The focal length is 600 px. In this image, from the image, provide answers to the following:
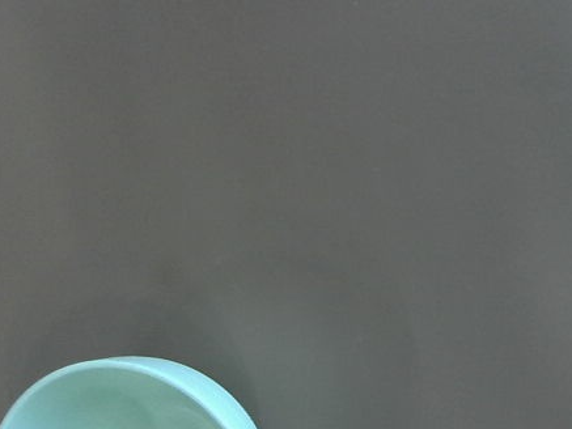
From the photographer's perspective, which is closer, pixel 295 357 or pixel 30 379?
pixel 295 357

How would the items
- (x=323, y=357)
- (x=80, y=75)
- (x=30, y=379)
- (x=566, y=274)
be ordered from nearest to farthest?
(x=566, y=274), (x=323, y=357), (x=80, y=75), (x=30, y=379)

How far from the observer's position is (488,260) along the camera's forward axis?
0.259 m

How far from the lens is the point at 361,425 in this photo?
28.0 cm

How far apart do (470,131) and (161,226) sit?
0.505ft

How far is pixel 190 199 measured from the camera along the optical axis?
0.974ft

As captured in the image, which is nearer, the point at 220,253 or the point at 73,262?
the point at 220,253

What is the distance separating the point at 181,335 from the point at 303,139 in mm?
115

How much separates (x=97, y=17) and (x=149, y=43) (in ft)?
0.106

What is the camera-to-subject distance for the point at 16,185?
0.325 m

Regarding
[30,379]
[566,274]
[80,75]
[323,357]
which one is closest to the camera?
[566,274]

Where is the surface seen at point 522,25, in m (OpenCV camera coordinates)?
(0.100, -0.080, 0.249)

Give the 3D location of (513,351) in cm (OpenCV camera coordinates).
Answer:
(9.8, 5.9, 25.9)

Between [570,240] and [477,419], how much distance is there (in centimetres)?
8.8

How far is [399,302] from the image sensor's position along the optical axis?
27.1cm

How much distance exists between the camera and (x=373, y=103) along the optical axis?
26.9cm

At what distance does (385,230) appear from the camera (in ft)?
0.890

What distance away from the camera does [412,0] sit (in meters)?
0.261

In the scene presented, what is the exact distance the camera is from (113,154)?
0.308 meters

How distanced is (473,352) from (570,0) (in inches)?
6.08

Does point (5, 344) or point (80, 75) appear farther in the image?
point (5, 344)

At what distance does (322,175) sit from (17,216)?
0.167 meters

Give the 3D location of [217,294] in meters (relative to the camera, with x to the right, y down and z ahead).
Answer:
(-0.033, 0.039, 0.296)
